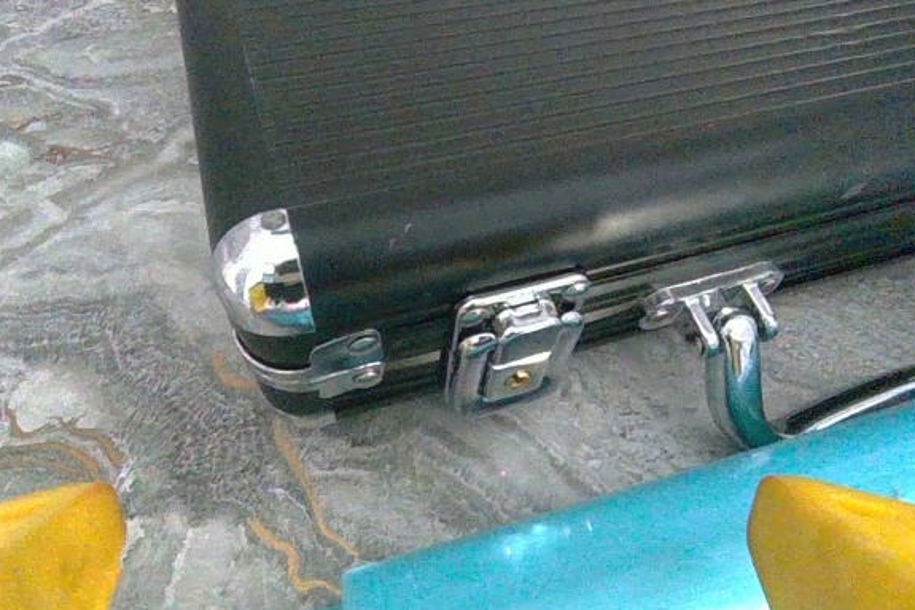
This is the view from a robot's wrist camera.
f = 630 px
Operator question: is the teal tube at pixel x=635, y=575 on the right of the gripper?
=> yes
